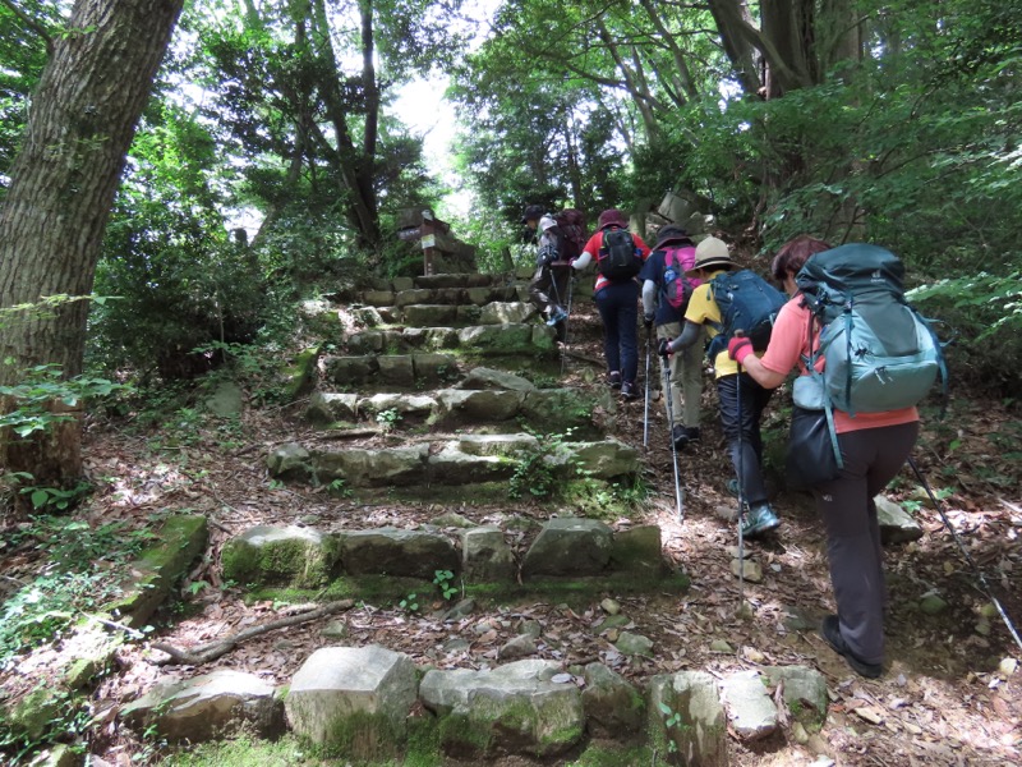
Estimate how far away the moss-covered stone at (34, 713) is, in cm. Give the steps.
Edges: (6, 731), (67, 696)
Real size ≈ 26.8 cm
Apparent size = √((67 − 6)² + (731 − 696)²) = 70 px
Focal length ≈ 500 px
Distance = focal length × real size / apparent size = 500 × 26.8 / 70 = 191.4 cm
